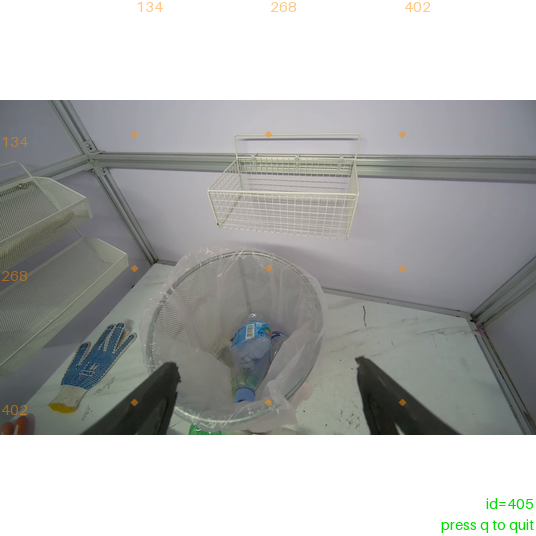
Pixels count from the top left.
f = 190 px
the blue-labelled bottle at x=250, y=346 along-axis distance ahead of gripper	213 mm
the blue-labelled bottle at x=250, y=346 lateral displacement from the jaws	Left: 26 mm
